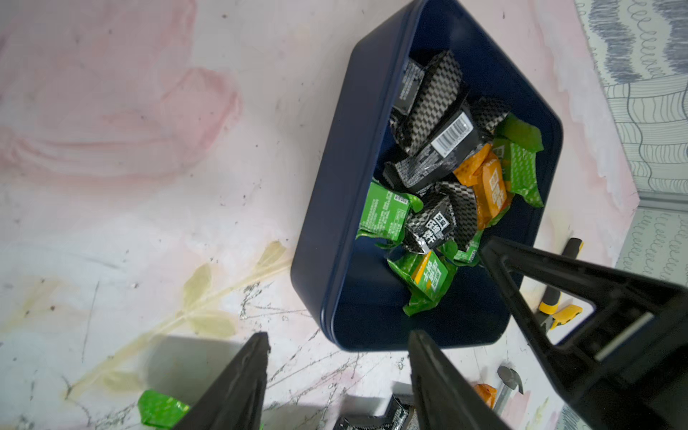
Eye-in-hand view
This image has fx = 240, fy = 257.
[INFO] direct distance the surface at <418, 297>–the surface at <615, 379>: 12.1 cm
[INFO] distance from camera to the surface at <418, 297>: 21.3 cm
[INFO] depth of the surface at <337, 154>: 14.8 cm
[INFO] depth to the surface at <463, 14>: 12.8 cm
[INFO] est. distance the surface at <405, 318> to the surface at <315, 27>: 20.9 cm
